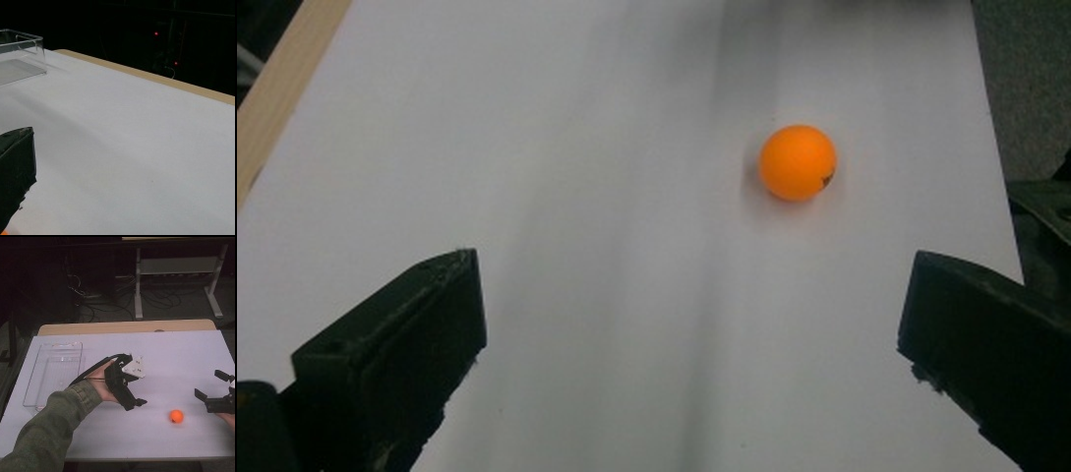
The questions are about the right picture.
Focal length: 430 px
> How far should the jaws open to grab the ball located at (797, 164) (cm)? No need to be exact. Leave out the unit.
4
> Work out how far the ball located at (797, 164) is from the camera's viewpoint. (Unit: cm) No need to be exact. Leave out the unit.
22
